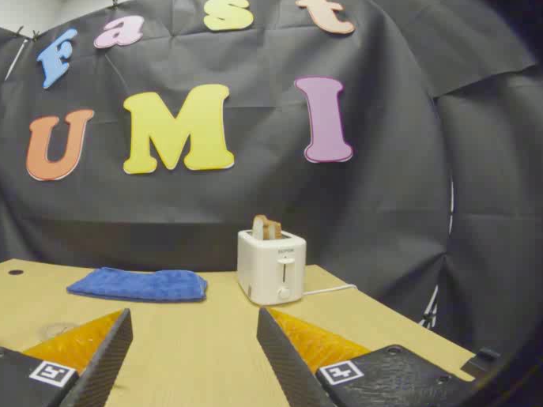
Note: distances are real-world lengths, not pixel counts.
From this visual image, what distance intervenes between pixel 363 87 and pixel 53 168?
1155mm

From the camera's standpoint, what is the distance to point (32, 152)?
0.701 meters

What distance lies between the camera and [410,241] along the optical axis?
2.570 ft

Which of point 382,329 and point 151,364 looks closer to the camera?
point 151,364

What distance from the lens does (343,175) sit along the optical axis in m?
0.773

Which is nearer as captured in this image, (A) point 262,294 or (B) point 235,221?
(A) point 262,294

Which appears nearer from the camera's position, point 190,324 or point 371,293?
point 190,324

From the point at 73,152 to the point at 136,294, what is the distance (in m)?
0.646

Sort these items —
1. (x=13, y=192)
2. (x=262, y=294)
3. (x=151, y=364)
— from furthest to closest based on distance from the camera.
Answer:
1. (x=13, y=192)
2. (x=262, y=294)
3. (x=151, y=364)

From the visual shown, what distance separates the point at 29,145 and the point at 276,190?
1011 mm

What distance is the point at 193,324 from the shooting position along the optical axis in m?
0.446

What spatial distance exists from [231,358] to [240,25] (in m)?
1.124

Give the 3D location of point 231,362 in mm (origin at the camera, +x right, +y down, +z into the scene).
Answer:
(-40, 272, 327)

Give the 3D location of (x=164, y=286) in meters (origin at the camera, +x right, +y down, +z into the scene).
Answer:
(-0.260, 0.240, 0.590)

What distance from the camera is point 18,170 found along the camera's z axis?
26.67 inches

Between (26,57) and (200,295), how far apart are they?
1.572 meters

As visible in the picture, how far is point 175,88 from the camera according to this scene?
2.495 ft

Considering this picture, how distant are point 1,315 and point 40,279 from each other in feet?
1.017

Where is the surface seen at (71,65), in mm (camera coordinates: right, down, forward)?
(-787, -725, 736)

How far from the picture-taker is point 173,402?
0.694ft

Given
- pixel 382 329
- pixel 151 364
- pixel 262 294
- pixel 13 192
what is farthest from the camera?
pixel 13 192

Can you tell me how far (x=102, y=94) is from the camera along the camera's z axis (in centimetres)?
75.7

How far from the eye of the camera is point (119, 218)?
737 mm
